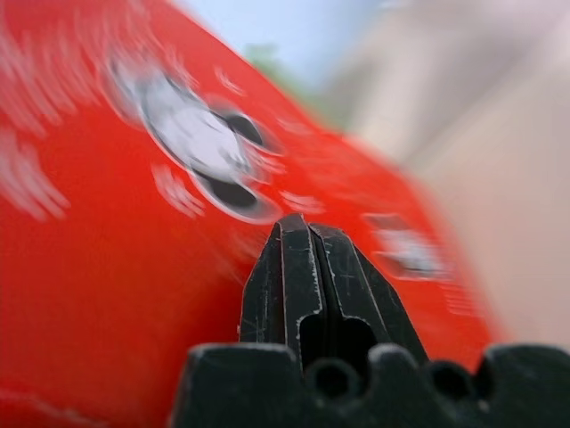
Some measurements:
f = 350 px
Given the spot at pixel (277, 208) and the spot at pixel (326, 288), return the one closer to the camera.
The spot at pixel (326, 288)

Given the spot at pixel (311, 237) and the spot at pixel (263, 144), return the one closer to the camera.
The spot at pixel (311, 237)

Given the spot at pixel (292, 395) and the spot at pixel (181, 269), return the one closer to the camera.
The spot at pixel (292, 395)

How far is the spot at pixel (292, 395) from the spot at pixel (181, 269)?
About 4.5 centimetres

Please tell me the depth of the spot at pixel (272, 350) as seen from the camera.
About 5.7 centimetres

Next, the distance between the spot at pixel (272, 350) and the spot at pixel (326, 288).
About 1.8 centimetres

